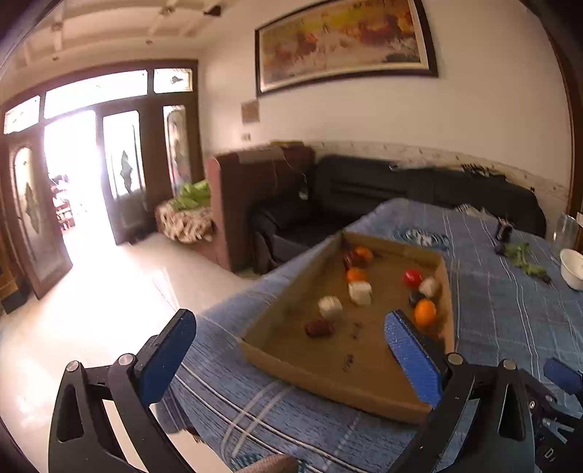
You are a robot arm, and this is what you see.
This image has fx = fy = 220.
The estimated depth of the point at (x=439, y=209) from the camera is 67.6 centimeters.
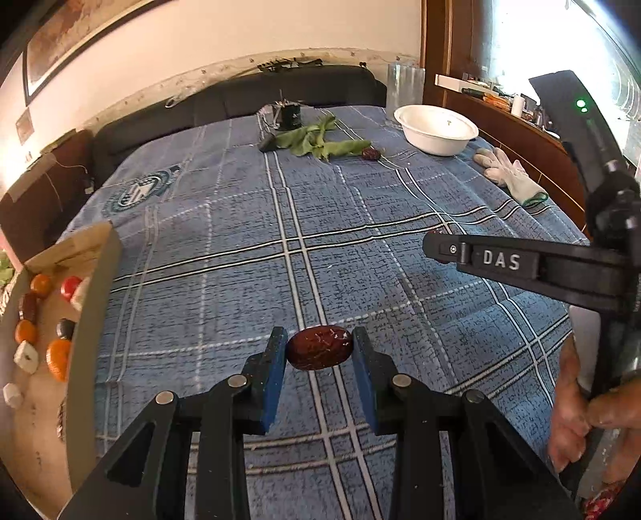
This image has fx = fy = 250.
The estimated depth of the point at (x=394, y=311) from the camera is 16.2 centimeters.
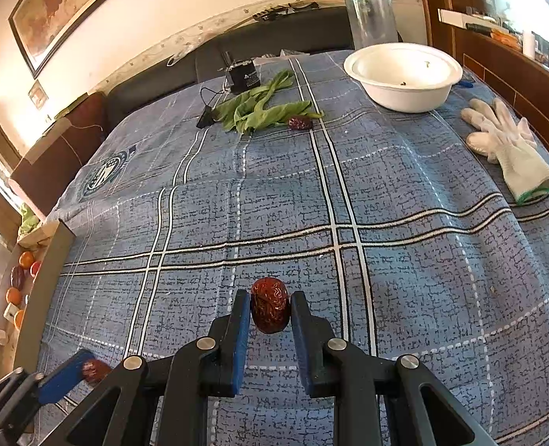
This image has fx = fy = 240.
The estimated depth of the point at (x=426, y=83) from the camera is 23.4 centimeters.
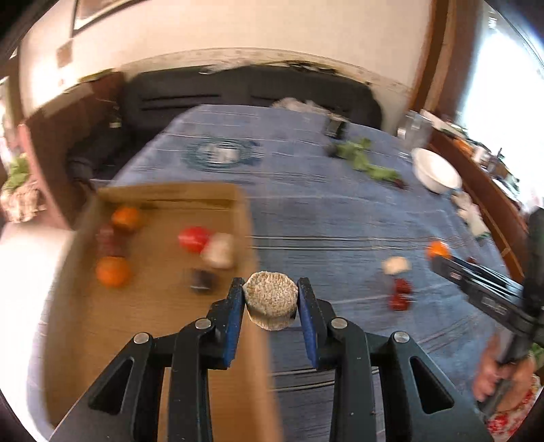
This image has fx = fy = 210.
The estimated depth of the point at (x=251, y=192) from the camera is 29.9 centimeters.
